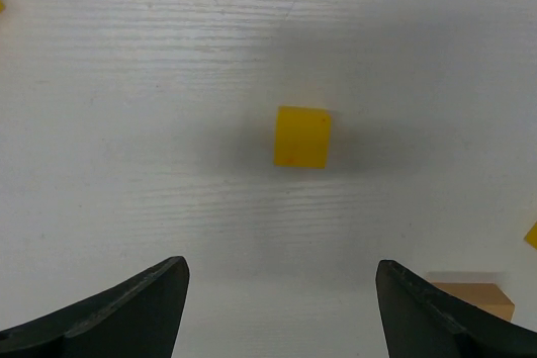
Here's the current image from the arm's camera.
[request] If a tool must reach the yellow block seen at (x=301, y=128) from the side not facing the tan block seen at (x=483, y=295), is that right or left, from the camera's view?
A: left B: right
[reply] A
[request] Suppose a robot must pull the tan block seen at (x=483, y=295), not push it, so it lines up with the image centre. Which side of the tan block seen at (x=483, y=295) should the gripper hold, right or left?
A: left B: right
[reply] A
